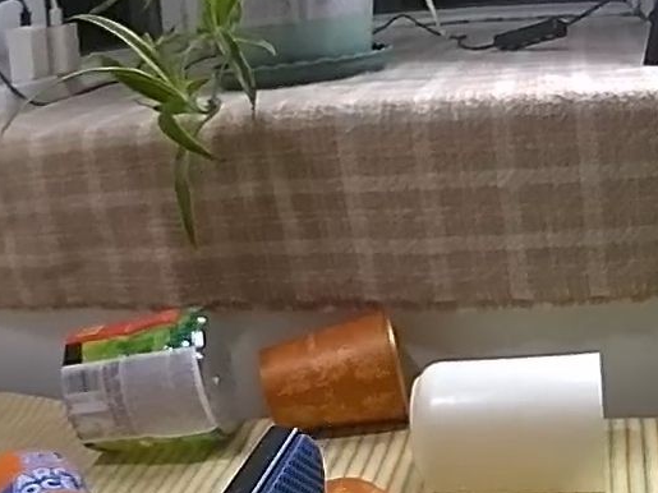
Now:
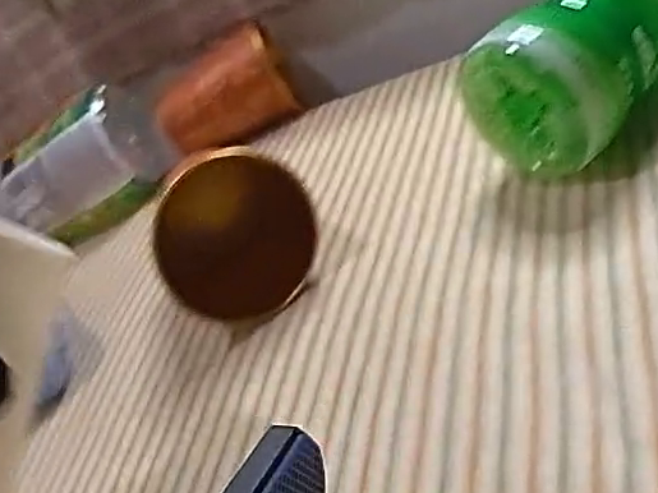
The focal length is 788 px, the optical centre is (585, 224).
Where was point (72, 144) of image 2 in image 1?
[158, 369]
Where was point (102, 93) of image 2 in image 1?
[202, 326]
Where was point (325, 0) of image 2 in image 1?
[460, 314]
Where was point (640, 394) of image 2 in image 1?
out of view
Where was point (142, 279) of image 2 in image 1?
out of view
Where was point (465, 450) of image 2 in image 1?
out of view
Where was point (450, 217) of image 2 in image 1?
out of view
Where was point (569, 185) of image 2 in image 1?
out of view
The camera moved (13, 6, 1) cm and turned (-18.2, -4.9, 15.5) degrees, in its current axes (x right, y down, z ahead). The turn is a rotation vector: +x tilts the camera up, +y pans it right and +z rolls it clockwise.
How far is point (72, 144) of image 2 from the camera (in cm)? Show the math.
Same point in image 1: (158, 369)
Lens distortion: too large to triangulate
Depth by eye ≈ 41.7 cm
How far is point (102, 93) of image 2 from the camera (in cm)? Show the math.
Same point in image 1: (202, 326)
Lens distortion: too large to triangulate
Depth by eye ≈ 43.5 cm
